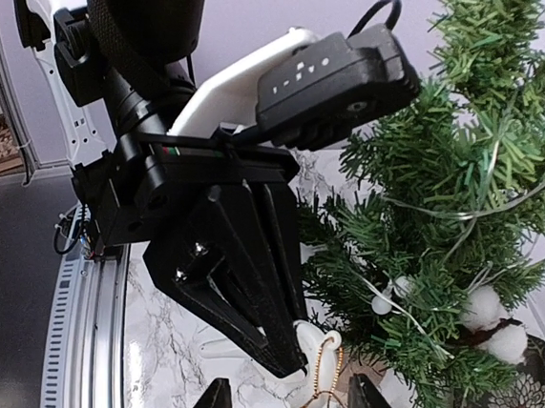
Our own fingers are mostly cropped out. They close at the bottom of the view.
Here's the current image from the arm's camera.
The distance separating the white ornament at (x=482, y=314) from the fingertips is 18.7 cm.
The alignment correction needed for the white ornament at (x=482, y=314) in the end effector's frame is 14.6 cm right and 6.4 cm down.
